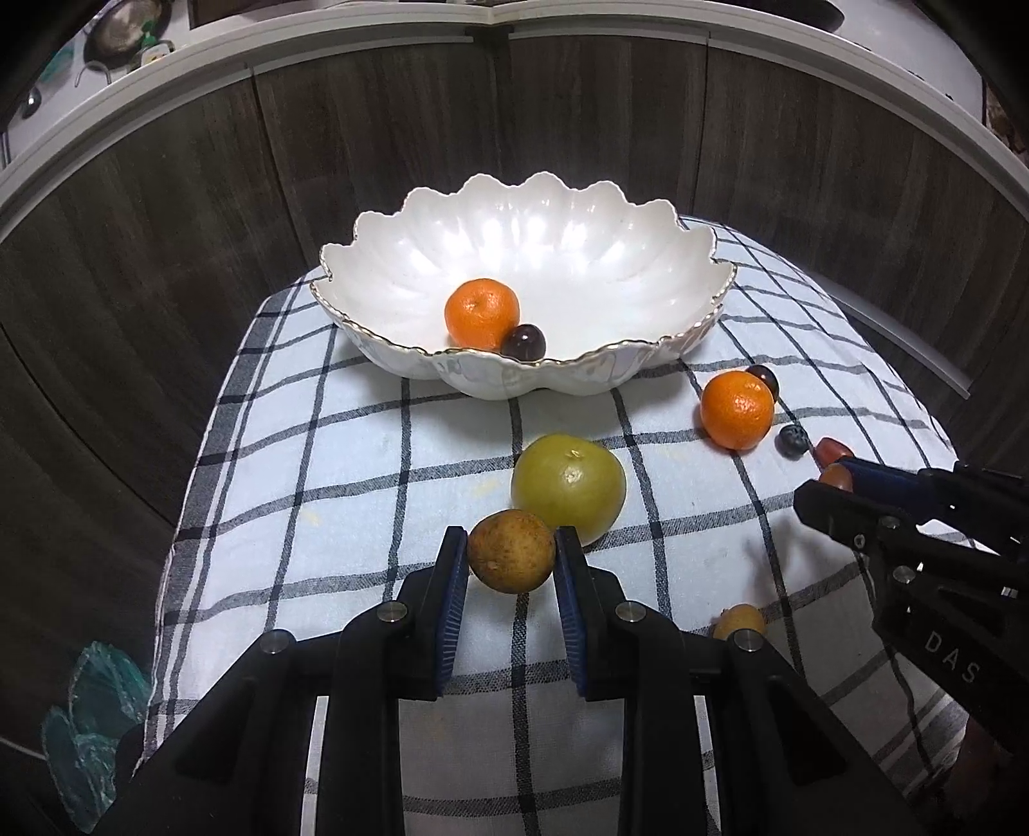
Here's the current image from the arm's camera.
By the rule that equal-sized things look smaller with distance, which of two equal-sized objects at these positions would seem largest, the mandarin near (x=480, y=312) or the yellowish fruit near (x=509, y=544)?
The yellowish fruit
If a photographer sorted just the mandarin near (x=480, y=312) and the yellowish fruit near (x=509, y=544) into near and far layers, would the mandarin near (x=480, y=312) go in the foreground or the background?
The background
